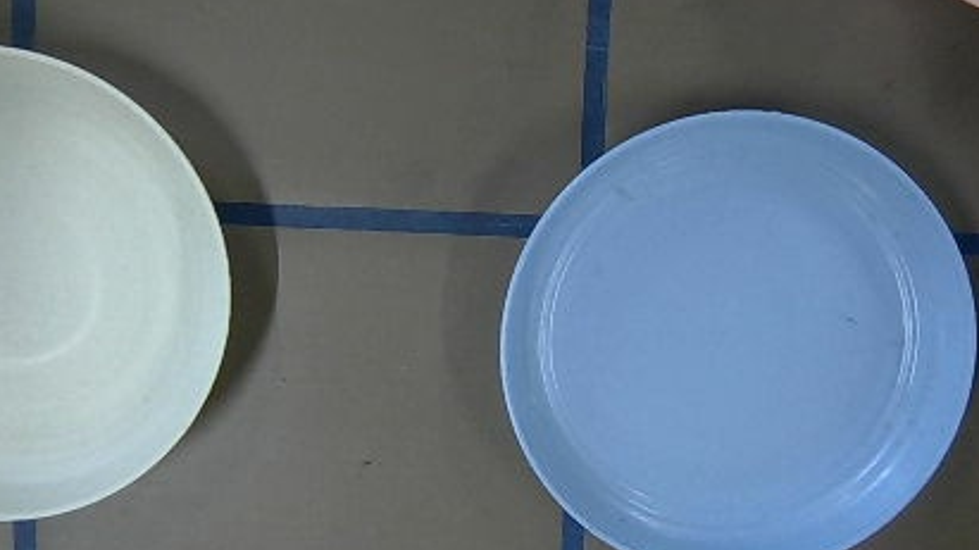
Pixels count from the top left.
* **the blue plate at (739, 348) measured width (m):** 0.20
